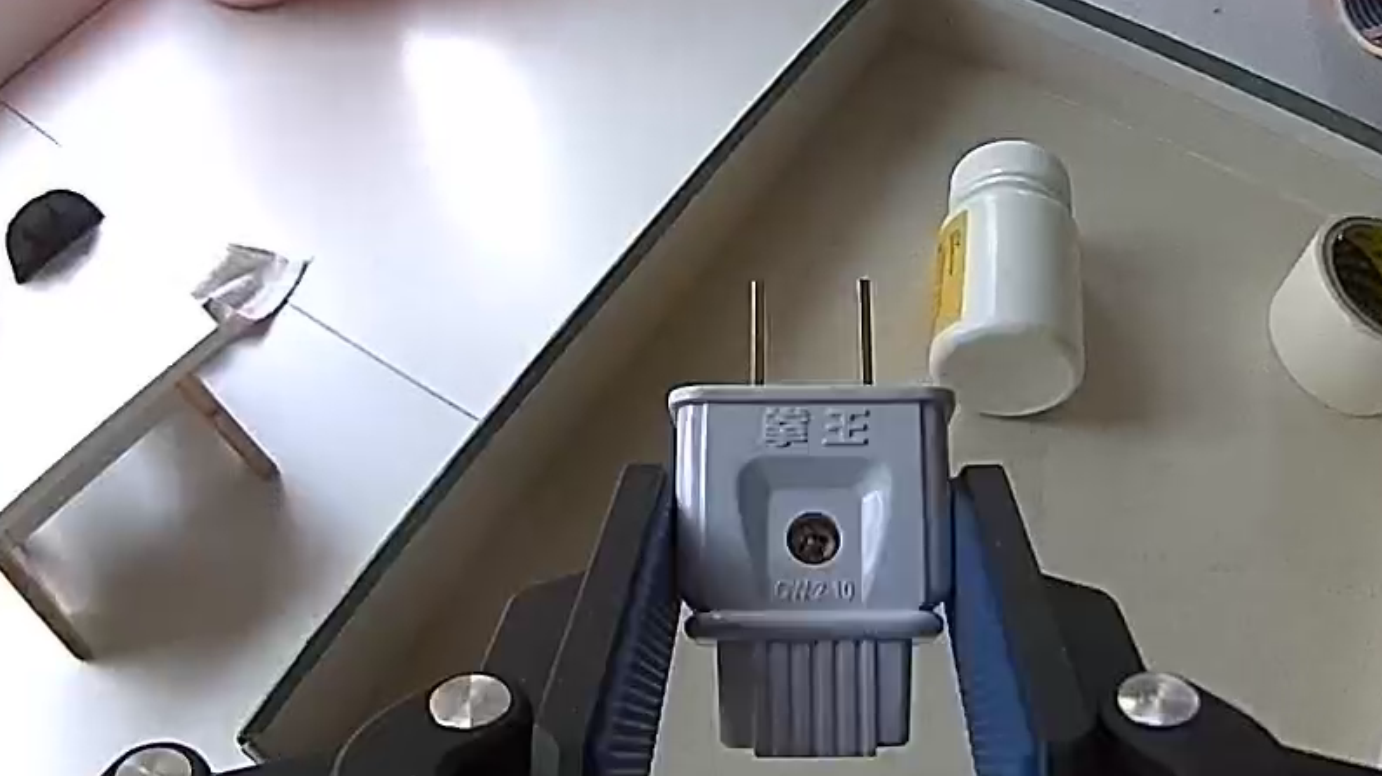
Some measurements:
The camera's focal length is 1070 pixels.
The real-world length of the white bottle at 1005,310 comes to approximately 68 mm.
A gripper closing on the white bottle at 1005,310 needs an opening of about 33 mm.
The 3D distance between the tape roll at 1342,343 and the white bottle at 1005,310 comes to 94 mm.
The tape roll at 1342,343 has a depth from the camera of 245 mm.
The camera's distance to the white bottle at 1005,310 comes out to 229 mm.
